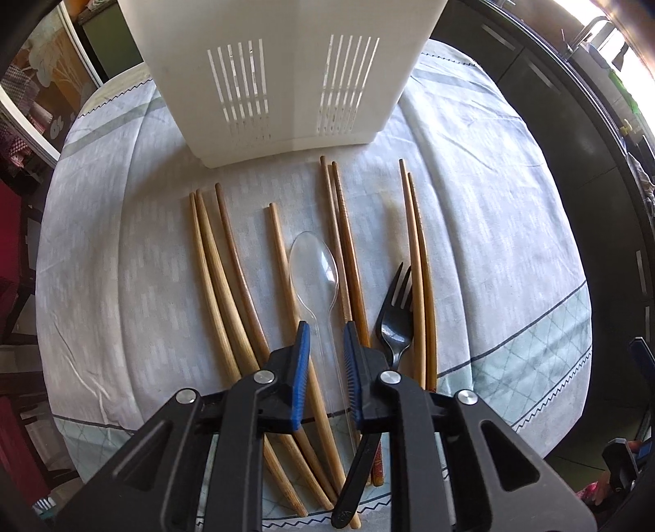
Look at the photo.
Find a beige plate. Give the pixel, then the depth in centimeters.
Beige plate not found.
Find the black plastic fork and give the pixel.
395,323
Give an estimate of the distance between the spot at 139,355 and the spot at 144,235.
~8.3 centimetres.
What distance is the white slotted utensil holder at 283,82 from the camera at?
~9.9 centimetres.
